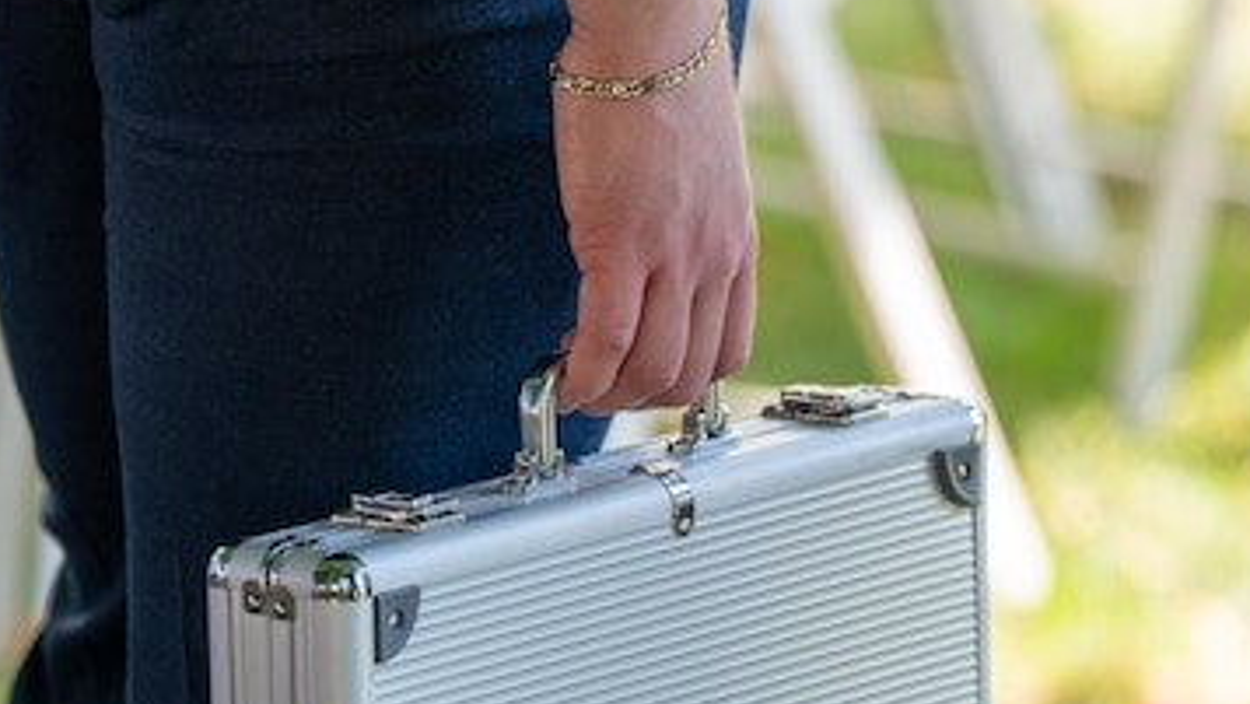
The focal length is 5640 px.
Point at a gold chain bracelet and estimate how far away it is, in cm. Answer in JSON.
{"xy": [646, 78], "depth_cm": 223.6}
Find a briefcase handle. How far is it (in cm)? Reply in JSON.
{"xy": [544, 422], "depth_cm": 231.4}
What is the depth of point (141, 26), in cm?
227.8
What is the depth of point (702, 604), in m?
2.385
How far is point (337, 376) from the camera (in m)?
2.309
